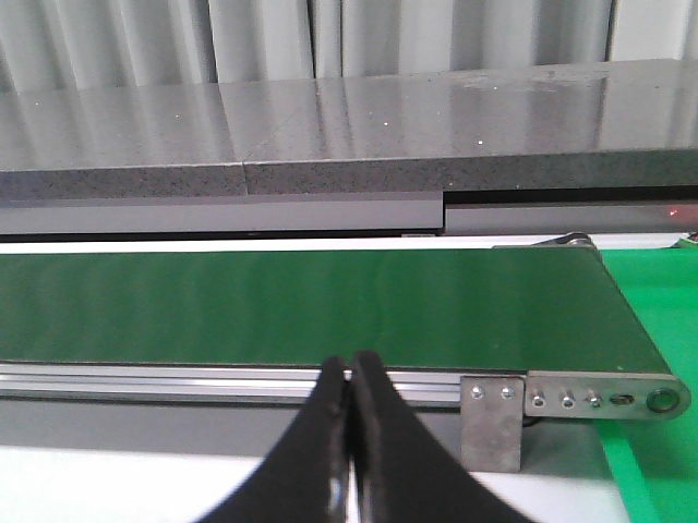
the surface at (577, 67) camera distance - 1.034 m
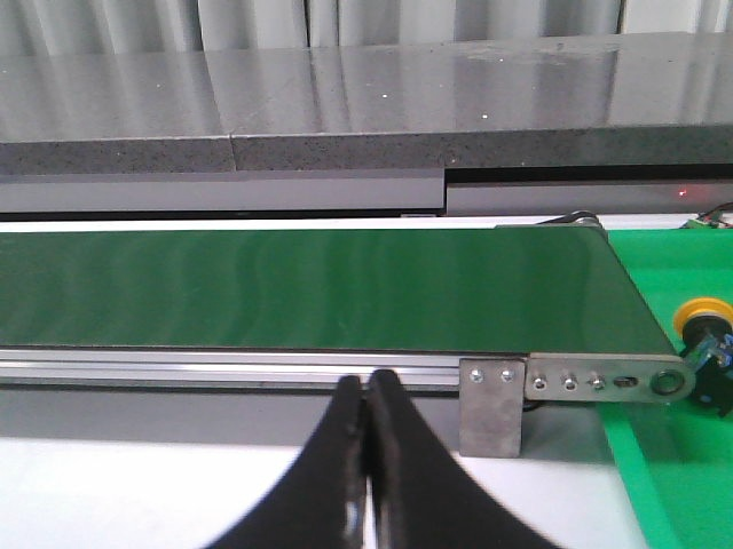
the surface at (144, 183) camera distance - 0.626 m
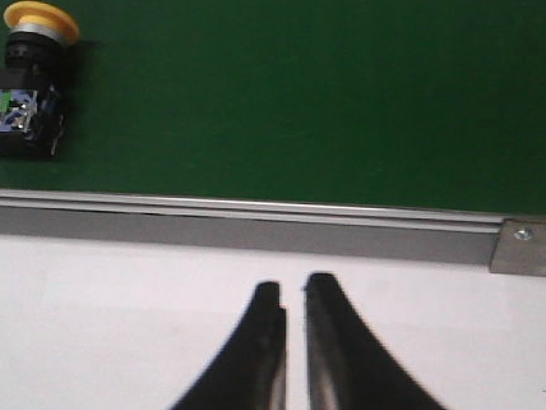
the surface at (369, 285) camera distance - 0.347 m
